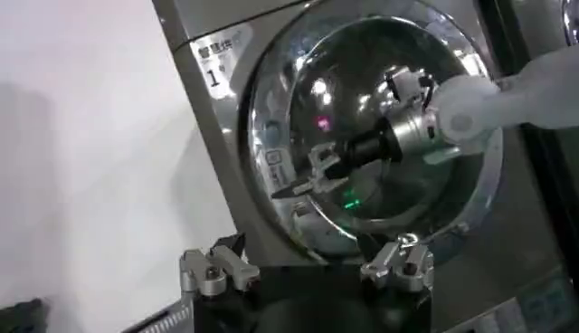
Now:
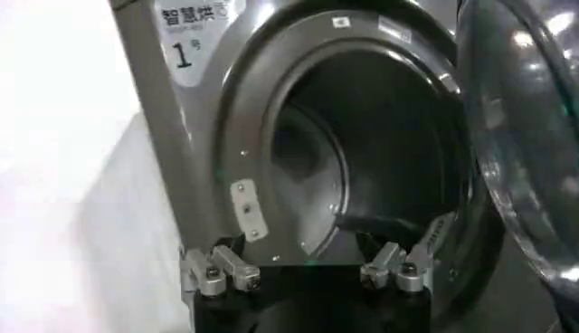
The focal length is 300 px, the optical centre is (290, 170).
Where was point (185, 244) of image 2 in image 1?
[227, 200]
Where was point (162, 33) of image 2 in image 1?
[199, 65]
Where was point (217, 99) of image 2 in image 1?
[238, 104]
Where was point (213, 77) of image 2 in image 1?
[235, 89]
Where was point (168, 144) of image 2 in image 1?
[211, 137]
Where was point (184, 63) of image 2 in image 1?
[215, 83]
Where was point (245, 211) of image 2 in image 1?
[261, 178]
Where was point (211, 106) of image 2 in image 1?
[234, 110]
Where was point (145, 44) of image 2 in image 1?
[191, 74]
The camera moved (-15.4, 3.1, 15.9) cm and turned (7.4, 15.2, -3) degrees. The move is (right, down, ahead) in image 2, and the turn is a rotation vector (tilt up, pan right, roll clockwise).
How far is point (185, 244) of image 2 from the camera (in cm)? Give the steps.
Same point in image 1: (227, 200)
Lens distortion: small
Corrected for the turn = (227, 200) rotated by (-7.4, -15.2, 3) degrees = (131, 239)
Parallax in x = 131 - 185 = -54 px
Pixels from centre = 131 - 290 = -159 px
Depth = (focal length * move right - pixels from centre * move ahead) / parallax = (300 * (-15.4) - (-159) * 15.9) / (-54) = (-4620 - (-2528.1)) / (-54) = -2091.9 / (-54) = 38.7 cm
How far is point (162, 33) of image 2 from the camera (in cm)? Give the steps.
Same point in image 1: (199, 65)
Lens distortion: small
Corrected for the turn = (199, 65) rotated by (-7.4, -15.2, 3) degrees = (113, 90)
Parallax in y = 90 - 33 = 57 px
Pixels from centre = 90 - 170 = -80 px
Depth = (focal length * move down - pixels from centre * move ahead) / parallax = (300 * 3.1 - (-80) * 15.9) / 57 = (930 - (-1272)) / 57 = 2202 / 57 = 38.6 cm
